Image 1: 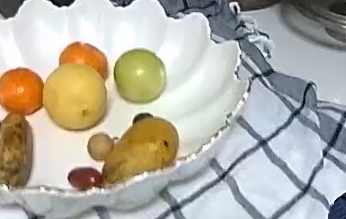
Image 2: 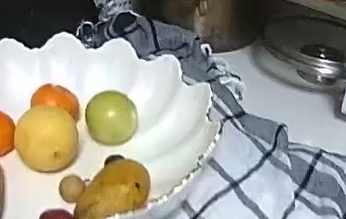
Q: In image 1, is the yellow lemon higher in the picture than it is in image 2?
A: yes
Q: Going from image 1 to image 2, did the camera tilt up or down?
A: up
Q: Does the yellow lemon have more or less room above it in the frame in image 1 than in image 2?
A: less
